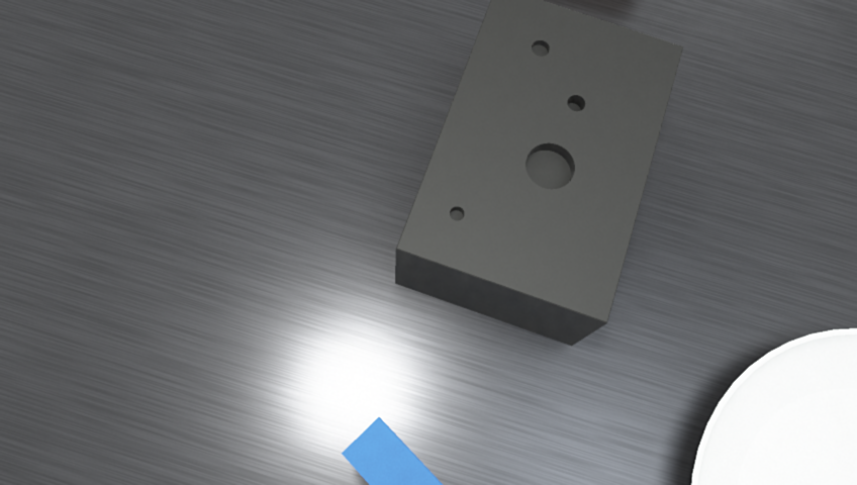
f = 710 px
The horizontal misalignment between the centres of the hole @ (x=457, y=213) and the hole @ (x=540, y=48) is 113 millimetres.
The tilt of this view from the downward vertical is 17 degrees.
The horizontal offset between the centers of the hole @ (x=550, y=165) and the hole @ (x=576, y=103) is 42 millimetres.
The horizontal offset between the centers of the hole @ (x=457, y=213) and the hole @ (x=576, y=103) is 96 millimetres.
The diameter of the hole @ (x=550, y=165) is 27 millimetres.
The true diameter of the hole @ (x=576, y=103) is 10 millimetres.
